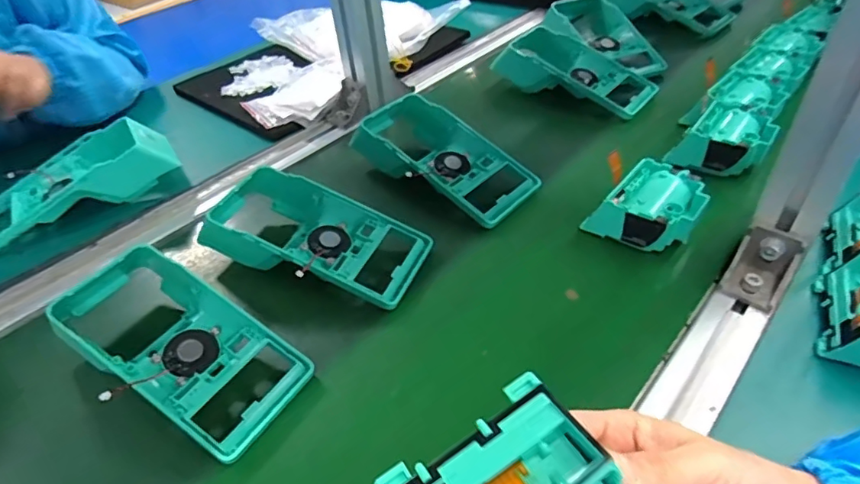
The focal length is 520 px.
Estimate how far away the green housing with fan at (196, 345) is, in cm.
36.0
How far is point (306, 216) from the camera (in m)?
0.403
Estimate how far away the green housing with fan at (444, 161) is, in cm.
50.5
